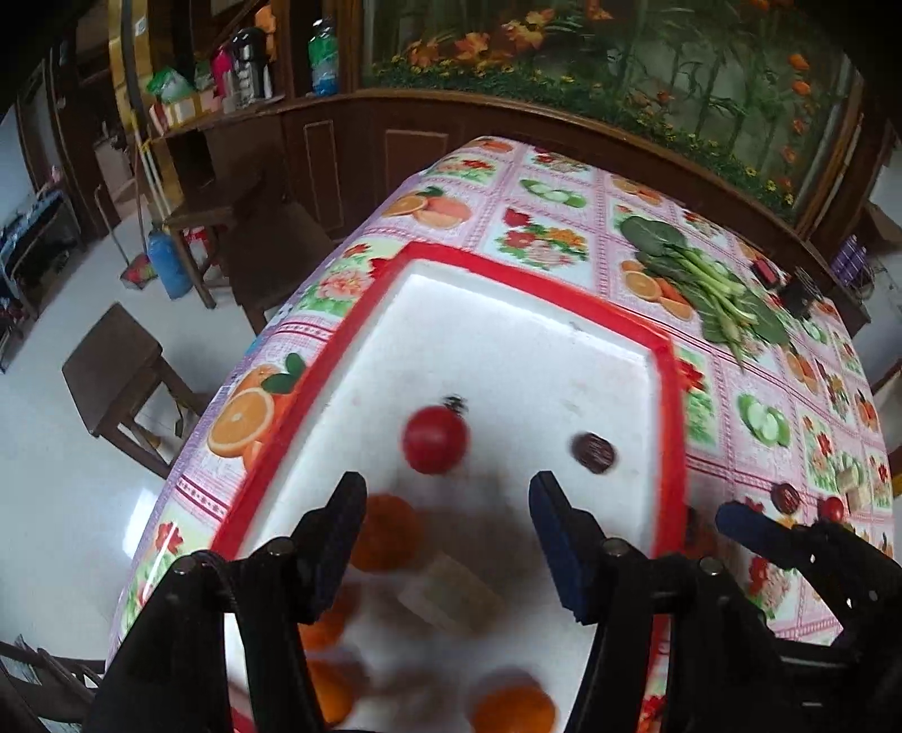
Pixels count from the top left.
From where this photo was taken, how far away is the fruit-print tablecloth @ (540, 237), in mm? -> Maybe 301 mm.
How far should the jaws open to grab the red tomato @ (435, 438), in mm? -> Around 31 mm, I'd say.
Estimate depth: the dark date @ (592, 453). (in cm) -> The camera is 16.9 cm from the dark date @ (592, 453).
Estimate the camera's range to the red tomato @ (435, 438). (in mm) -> Roughly 153 mm.
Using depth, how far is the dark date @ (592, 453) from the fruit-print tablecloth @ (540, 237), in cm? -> Around 22.3 cm, point to point.
